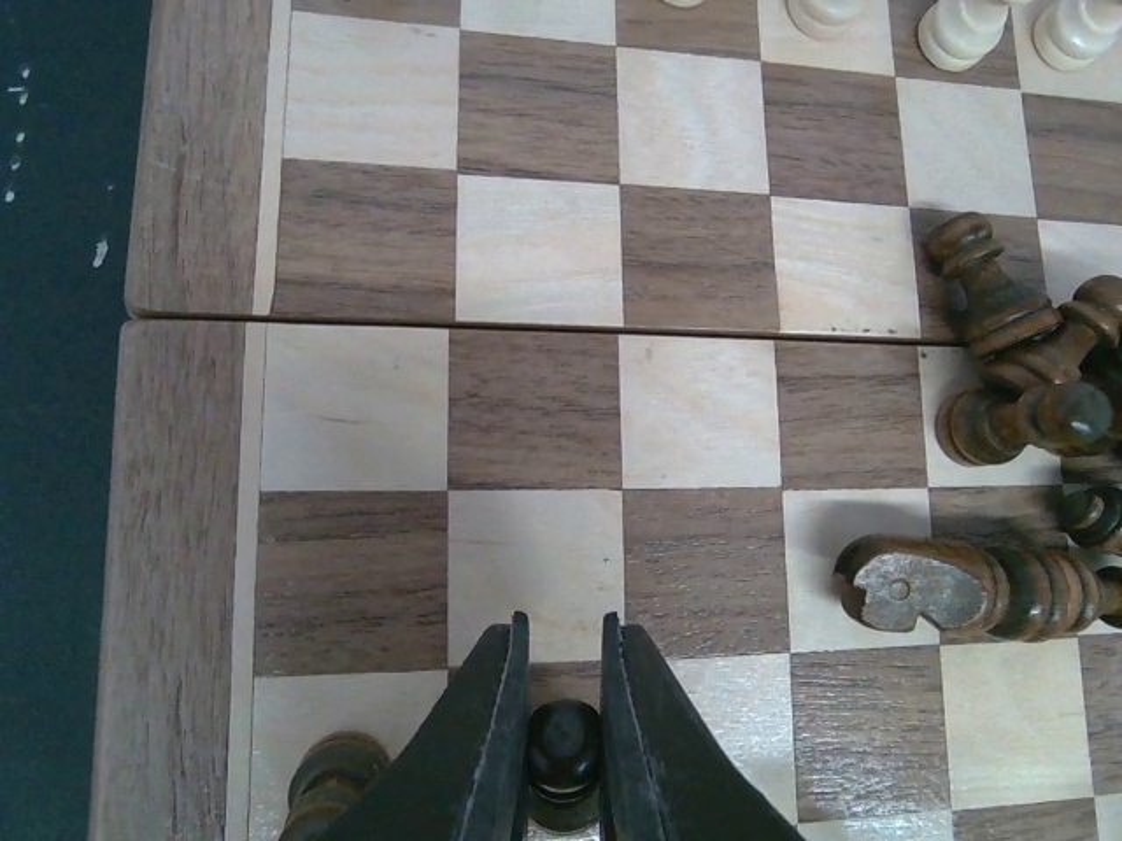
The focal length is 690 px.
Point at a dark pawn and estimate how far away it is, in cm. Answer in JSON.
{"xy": [1007, 314], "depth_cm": 12.6}
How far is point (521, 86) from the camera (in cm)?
13.1
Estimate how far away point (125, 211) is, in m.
0.139
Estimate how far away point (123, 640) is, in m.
0.107
